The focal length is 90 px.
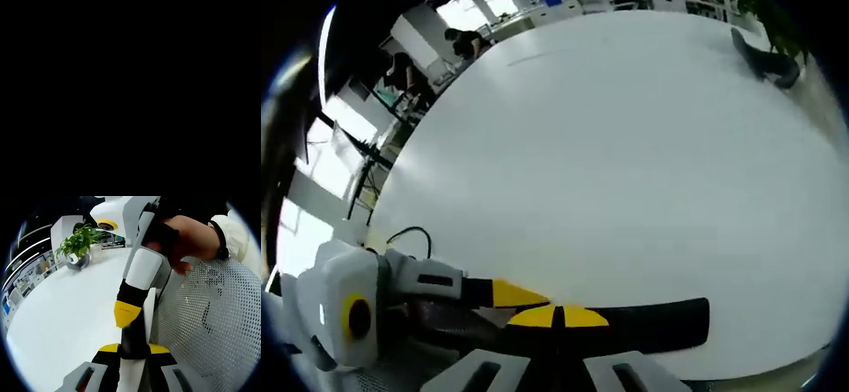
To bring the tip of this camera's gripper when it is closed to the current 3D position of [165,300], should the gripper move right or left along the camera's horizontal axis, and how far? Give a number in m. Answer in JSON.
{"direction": "right", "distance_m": 0.068}

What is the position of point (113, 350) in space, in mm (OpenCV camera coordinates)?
(-24, 56, 84)

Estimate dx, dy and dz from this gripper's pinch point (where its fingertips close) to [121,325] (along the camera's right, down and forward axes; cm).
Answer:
(-1.6, -1.6, -1.1)

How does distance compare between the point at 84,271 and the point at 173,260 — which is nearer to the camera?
the point at 173,260

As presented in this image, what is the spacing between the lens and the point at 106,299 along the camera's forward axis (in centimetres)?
21.0

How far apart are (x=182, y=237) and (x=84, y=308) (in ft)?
0.754

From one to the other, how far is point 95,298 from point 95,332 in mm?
106

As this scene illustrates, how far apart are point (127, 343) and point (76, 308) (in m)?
0.164

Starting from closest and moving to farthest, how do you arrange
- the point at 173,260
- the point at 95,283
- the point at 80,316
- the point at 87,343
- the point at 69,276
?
1. the point at 173,260
2. the point at 87,343
3. the point at 80,316
4. the point at 95,283
5. the point at 69,276

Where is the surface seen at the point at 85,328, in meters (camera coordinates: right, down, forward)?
(-0.098, 0.055, 0.143)

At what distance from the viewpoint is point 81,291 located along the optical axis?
0.247 m

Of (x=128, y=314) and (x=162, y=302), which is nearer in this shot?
(x=128, y=314)

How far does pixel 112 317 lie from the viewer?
0.164 m

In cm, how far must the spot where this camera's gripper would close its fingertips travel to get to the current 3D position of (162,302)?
9.8

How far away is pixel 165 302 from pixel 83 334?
0.582 ft

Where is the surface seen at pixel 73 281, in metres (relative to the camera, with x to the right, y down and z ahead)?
(-0.284, -0.090, 0.318)

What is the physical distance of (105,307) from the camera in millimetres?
187

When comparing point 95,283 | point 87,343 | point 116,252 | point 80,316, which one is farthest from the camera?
point 116,252

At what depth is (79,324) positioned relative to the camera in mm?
150

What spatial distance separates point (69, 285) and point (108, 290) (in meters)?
0.217

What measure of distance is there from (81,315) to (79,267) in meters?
0.403

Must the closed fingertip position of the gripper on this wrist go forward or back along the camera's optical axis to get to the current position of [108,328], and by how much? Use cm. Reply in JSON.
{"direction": "forward", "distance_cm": 2.1}

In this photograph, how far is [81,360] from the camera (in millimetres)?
94

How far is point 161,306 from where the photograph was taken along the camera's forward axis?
0.183 metres

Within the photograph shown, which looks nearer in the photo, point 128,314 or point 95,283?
point 128,314

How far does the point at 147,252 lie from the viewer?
6.4 cm

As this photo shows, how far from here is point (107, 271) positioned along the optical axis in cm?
35.6
